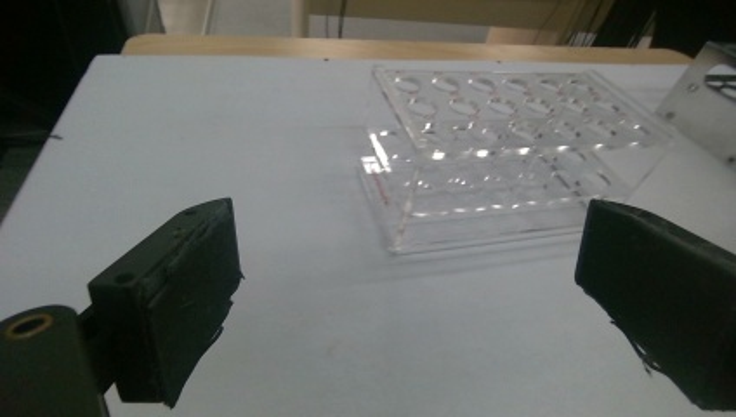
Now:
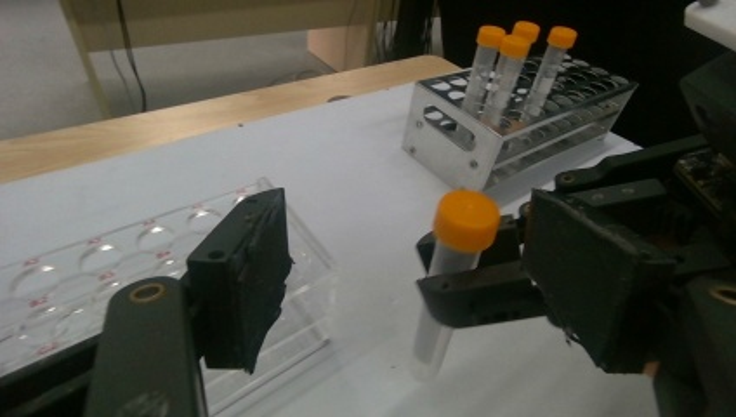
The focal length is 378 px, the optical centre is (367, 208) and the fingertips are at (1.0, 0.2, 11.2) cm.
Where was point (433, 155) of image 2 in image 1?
[700, 120]
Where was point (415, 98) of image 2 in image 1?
[699, 58]
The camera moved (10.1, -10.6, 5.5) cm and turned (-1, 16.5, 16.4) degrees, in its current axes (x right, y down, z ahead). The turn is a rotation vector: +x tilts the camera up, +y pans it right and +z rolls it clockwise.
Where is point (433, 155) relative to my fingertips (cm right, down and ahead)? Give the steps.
In image 1: (700, 120)
Lens distortion: small
Without the rotation = (700, 120) rotated by (1, -16.5, -16.4) degrees = (514, 66)
Disparity in y = 66 - 155 = -89 px
Pixels from centre = 66 - 208 = -142 px
Depth = (focal length * move down - pixels from centre * move ahead) / disparity = (378 * (-10.6) - (-142) * 5.5) / (-89) = (-4006.8 - (-781)) / (-89) = -3225.8 / (-89) = 36.2 cm
Right of the camera = (x - centre x) * depth / focal length = (433 - 367) * 36.2 / 378 = 6.3 cm
Down from the camera = (y - centre y) * depth / focal length = (155 - 208) * 36.2 / 378 = -5.1 cm
Offset = (right, down, depth) - fingertips = (6.3, -5.1, 36.2) - (1.0, 0.2, 11.2) = (5.3, -5.3, 25.0) cm
Between the fingers? no
